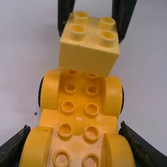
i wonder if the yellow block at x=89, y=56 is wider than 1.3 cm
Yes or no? Yes
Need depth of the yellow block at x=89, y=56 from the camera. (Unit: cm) 7 cm
